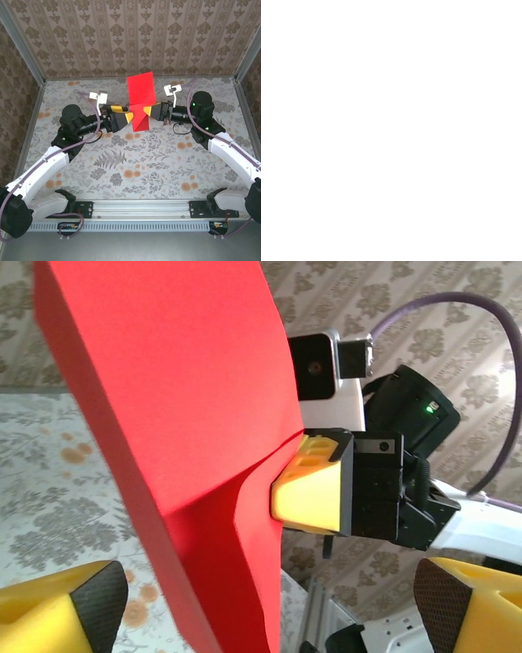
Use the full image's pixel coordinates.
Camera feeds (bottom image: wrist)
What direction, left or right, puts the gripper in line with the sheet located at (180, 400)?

Left, that's it.

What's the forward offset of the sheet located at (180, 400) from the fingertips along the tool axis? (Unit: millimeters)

Roughly 28 millimeters.

